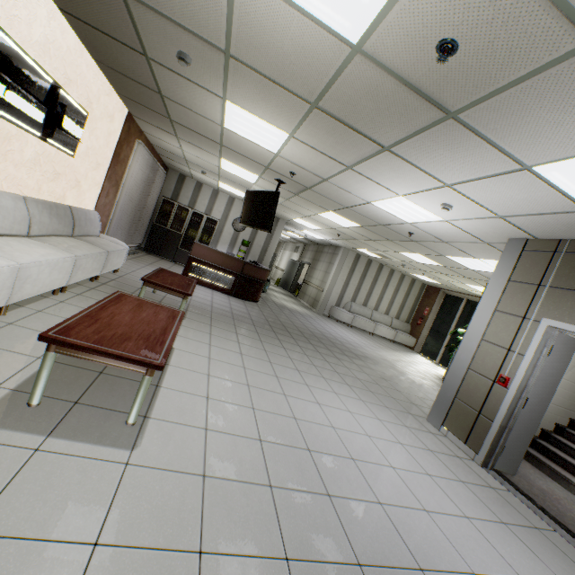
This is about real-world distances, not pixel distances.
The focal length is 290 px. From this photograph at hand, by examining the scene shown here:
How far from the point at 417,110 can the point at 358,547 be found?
3.47 metres

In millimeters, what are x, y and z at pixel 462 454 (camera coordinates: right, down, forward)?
(2474, 2360, 4070)

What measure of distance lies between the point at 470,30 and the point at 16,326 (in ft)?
14.4

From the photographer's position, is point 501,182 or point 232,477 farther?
point 501,182

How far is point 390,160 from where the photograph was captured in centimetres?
369

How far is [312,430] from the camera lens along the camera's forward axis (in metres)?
3.10

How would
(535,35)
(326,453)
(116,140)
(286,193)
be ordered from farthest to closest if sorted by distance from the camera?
(286,193)
(116,140)
(326,453)
(535,35)

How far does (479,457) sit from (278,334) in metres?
4.09

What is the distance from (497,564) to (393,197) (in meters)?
4.56

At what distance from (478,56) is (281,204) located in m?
7.58

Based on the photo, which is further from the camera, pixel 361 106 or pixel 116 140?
pixel 116 140

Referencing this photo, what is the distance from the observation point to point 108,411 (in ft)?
7.22

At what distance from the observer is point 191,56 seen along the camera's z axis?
10.4ft

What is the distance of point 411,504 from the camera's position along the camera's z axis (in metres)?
2.54

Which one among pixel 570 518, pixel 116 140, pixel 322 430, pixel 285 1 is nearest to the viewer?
pixel 285 1

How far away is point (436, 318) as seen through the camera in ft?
44.6

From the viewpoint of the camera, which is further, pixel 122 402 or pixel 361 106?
pixel 361 106

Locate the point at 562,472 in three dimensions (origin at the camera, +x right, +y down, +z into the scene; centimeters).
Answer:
(427, 286, 445)

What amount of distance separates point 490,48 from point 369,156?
205cm

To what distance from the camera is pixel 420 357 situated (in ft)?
41.4

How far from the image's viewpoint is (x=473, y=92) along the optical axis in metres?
2.18

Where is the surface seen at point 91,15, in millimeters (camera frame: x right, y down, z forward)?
(-2166, -2998, 3172)

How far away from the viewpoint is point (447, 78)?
215 centimetres
